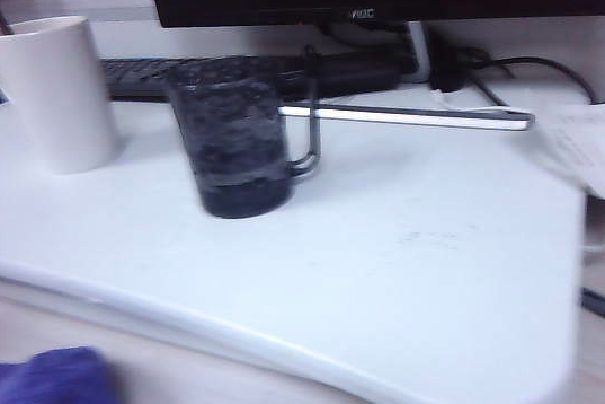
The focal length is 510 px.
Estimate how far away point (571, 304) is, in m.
0.262
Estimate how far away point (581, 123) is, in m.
0.406
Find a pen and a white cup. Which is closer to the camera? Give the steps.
Pen: at (595, 303), depth ≈ 33.5 cm
White cup: at (46, 71), depth ≈ 42.3 cm
Comparison: 33.5 < 42.3
Answer: pen
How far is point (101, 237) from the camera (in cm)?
36.0
